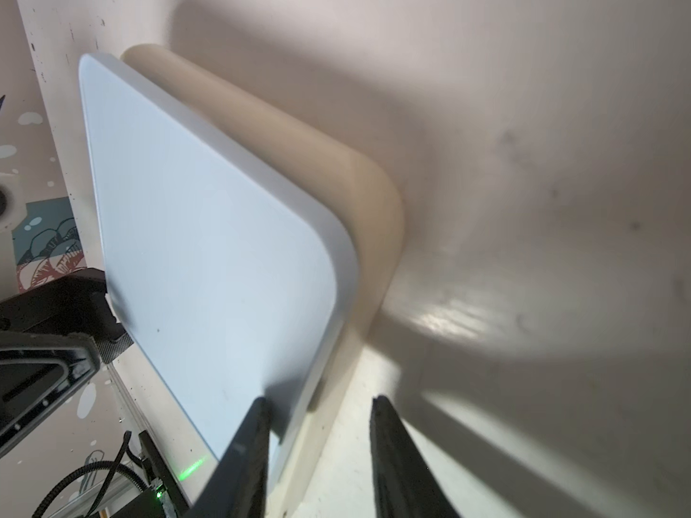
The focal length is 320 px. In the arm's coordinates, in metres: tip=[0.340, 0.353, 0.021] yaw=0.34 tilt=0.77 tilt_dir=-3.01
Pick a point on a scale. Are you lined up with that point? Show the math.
Scale: pixel (206, 222)
Where the gripper would land if lowered straight down: (321, 412)
Error right in the picture ~ -0.028 m
Error up in the picture ~ 0.052 m
Picture right, in the arm's axes = (cos(yaw), sin(yaw)) = (cos(0.34), sin(0.34)) = (0.943, 0.333)
Picture up, in the arm's axes = (-sin(yaw), cos(yaw)) = (-0.333, 0.943)
Move = error right * picture right + error up * picture up = -0.028 * (0.943, 0.333) + 0.052 * (-0.333, 0.943) = (-0.044, 0.040) m
New position = tip + move = (0.340, 0.353) + (-0.044, 0.040) = (0.296, 0.393) m
Length of the move = sqrt((-0.044)**2 + 0.040**2) = 0.059 m
Lined up (within 0.02 m)? 0.059 >= 0.02, so no
